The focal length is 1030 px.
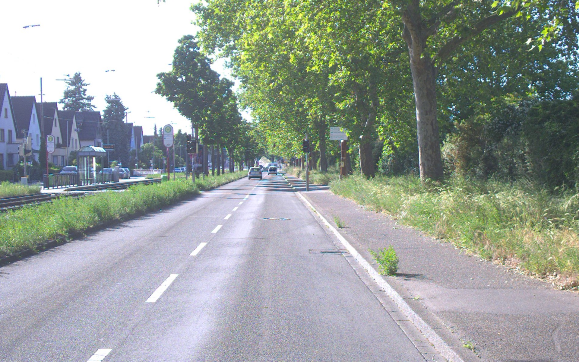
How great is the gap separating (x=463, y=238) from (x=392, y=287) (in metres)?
6.08

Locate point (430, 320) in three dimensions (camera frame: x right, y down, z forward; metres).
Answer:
(1.40, 1.39, 10.13)

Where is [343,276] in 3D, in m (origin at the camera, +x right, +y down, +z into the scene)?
(0.82, 1.44, 15.02)

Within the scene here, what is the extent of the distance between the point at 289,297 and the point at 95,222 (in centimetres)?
1194

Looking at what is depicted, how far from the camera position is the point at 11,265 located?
625 inches

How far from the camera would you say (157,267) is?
52.8 ft

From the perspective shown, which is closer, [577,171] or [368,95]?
[577,171]

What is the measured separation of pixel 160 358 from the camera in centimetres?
857

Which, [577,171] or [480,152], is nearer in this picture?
[577,171]

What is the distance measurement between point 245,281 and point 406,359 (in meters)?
5.86

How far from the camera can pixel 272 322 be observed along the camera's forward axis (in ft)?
34.3

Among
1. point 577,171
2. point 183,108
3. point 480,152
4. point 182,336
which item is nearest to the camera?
point 182,336

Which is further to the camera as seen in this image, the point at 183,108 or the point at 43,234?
the point at 183,108

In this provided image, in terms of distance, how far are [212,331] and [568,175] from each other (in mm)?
27464

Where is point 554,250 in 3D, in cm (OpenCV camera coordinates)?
(335, 91, 1297)

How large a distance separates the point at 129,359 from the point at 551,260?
623cm

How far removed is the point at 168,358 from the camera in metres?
8.55

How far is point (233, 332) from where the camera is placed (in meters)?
9.71

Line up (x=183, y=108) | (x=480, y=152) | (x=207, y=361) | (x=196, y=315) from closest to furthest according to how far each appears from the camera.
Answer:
(x=207, y=361)
(x=196, y=315)
(x=480, y=152)
(x=183, y=108)

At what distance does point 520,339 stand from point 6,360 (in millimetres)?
4283

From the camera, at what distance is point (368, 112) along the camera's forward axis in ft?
140

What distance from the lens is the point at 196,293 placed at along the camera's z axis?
12.9 meters

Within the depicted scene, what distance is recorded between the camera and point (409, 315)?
11.1m
